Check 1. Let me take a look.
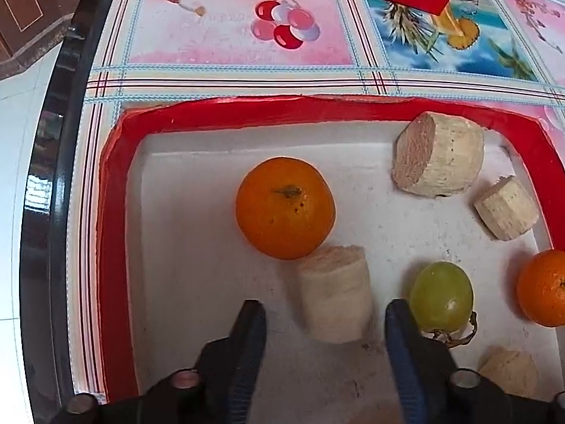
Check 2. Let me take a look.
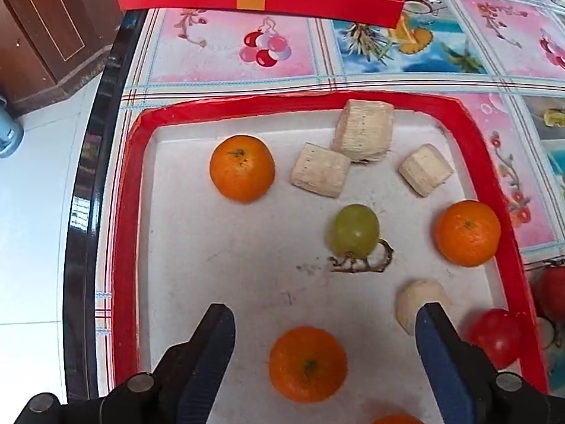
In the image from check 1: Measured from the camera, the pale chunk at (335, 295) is 125 millimetres away.
